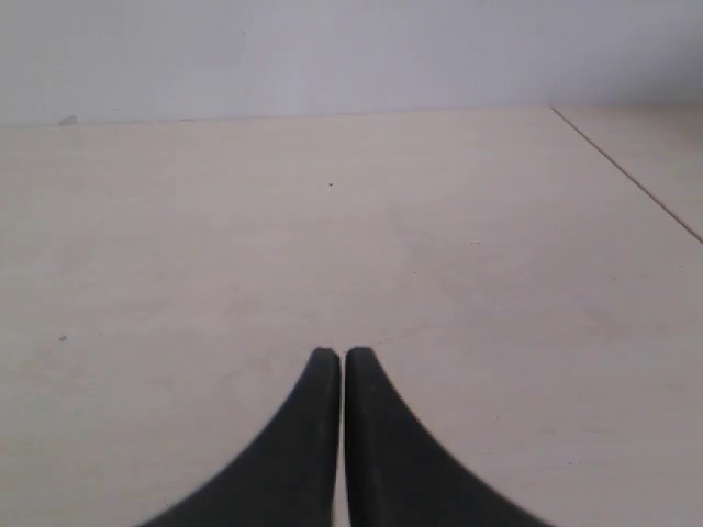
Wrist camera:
The picture puts the spot at (x=613, y=293) at a depth of 400mm.
The spot at (x=45, y=342) lies at roughly 359mm from the camera.
Looking through the camera, the spot at (x=190, y=220) is about 479mm away.
The spot at (x=267, y=19) has a depth from the camera of 588mm.
The estimated depth of the spot at (x=356, y=176) from the camera is 545mm.
In camera coordinates, the spot at (x=626, y=42) has a depth of 657mm.
The spot at (x=423, y=122) sits 654mm from the camera.
